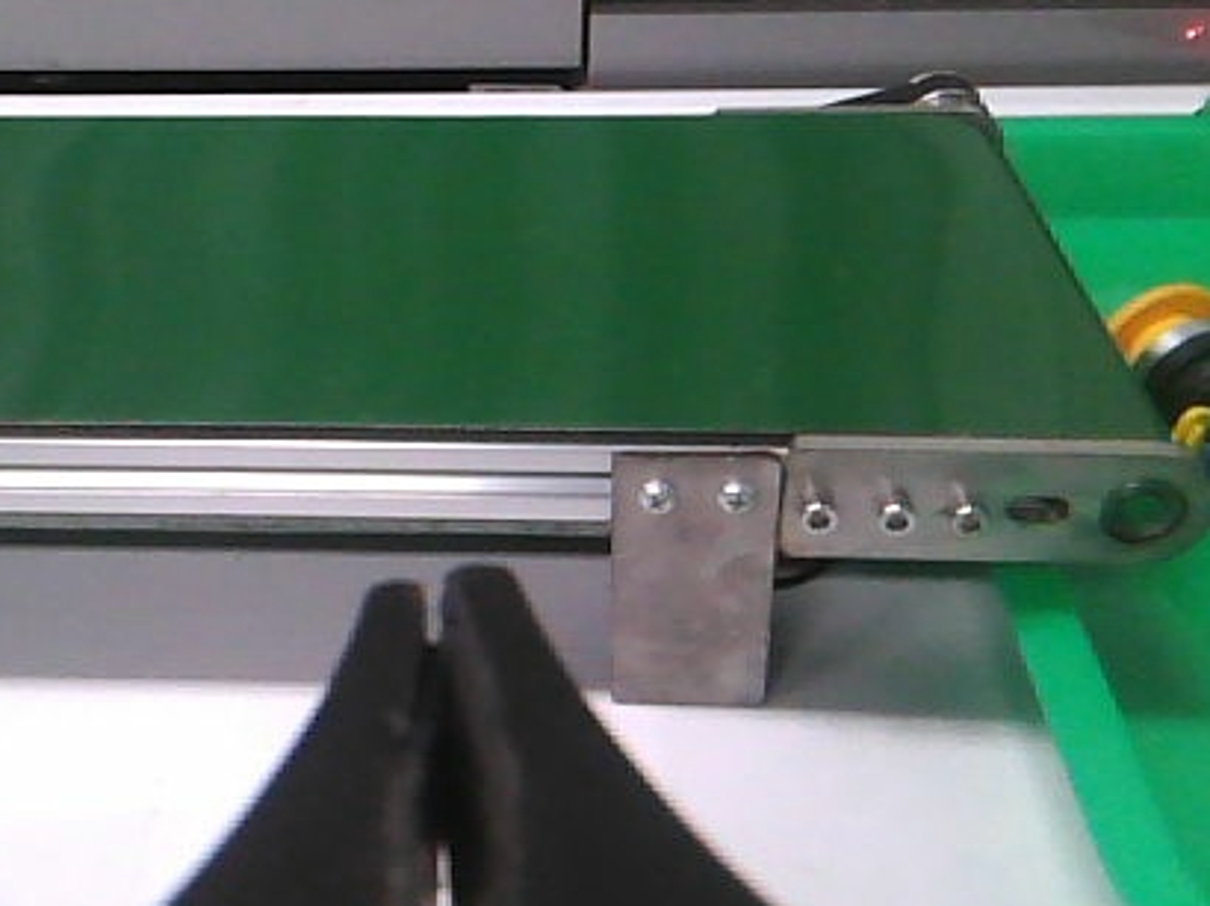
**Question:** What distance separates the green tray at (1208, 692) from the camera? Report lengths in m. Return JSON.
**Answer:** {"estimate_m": 0.316}

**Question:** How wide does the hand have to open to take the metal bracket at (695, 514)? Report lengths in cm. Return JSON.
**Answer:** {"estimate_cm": 3.2}

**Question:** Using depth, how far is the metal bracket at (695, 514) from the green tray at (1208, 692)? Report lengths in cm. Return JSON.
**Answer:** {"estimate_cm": 12.3}

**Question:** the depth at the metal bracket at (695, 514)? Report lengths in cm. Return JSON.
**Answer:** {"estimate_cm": 29.4}

